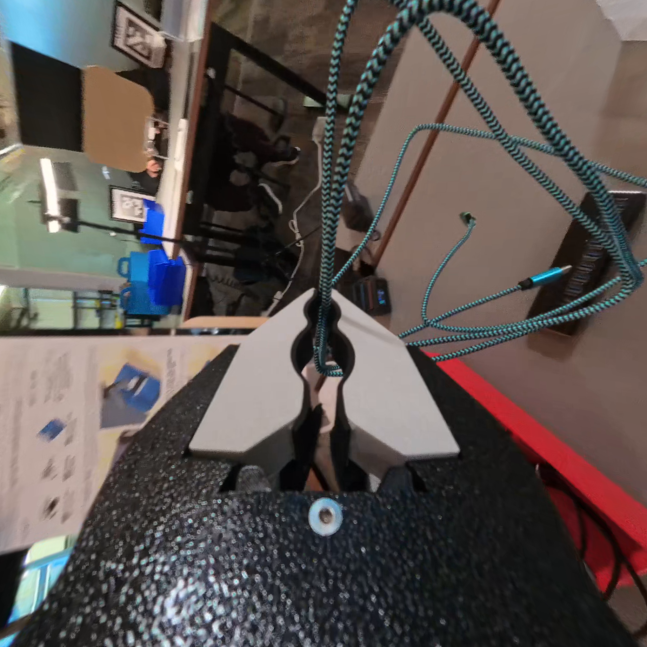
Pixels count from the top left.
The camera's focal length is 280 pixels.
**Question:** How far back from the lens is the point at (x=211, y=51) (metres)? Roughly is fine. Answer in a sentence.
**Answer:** The distance from the camera to the point at (x=211, y=51) comes out to 1.2 m.

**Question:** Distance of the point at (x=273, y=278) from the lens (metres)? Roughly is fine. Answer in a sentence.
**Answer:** In this image, the depth of the point at (x=273, y=278) is roughly 2.3 m.

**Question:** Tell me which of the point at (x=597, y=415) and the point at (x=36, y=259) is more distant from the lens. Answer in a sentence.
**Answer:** As for the point at (x=597, y=415) and the point at (x=36, y=259), the farther away is the point at (x=36, y=259).

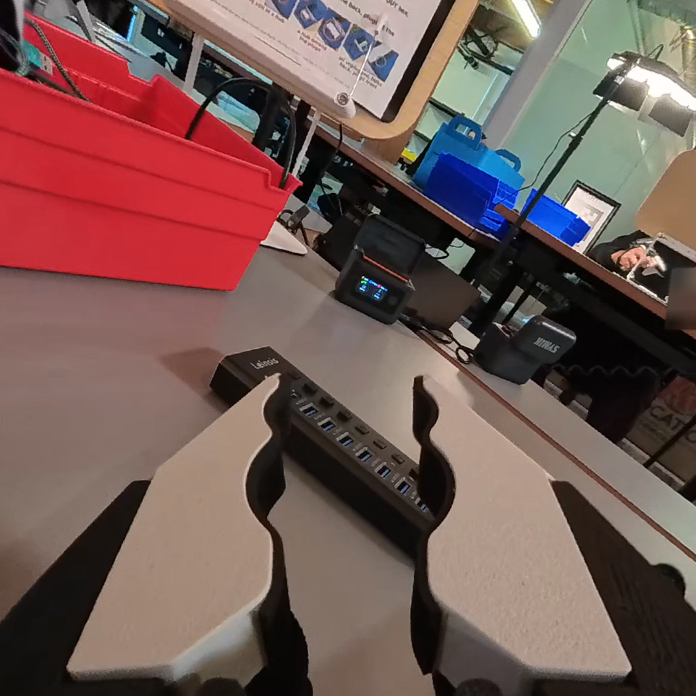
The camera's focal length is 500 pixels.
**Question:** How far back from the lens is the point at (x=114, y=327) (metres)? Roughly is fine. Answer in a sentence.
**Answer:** The distance from the camera to the point at (x=114, y=327) comes out to 0.3 m.

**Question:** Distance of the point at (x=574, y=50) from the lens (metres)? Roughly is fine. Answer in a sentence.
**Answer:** In this image, the depth of the point at (x=574, y=50) is roughly 3.9 m.

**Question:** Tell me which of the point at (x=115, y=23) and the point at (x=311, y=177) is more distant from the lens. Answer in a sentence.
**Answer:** As for the point at (x=115, y=23) and the point at (x=311, y=177), the farther away is the point at (x=115, y=23).

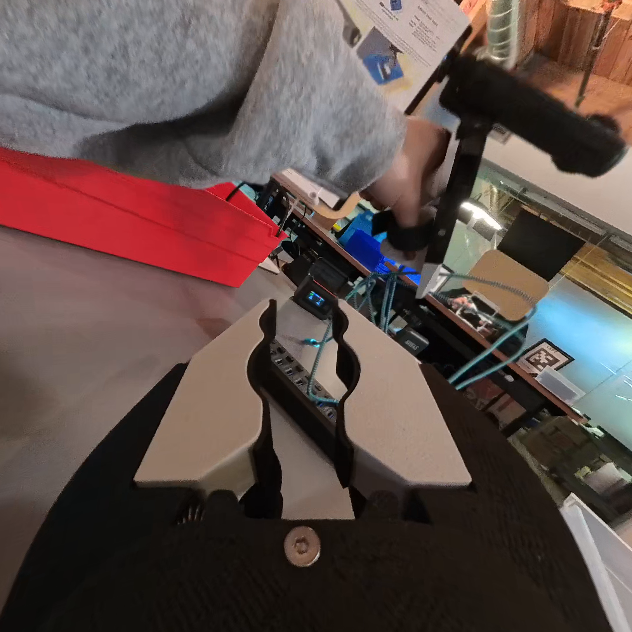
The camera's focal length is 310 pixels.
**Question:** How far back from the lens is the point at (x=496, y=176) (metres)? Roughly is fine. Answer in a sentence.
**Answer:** The distance from the camera to the point at (x=496, y=176) comes out to 3.8 m.

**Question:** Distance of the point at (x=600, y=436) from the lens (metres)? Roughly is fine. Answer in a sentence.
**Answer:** In this image, the depth of the point at (x=600, y=436) is roughly 3.1 m.

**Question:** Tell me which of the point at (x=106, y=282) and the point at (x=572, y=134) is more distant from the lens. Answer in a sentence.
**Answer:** As for the point at (x=106, y=282) and the point at (x=572, y=134), the farther away is the point at (x=106, y=282).

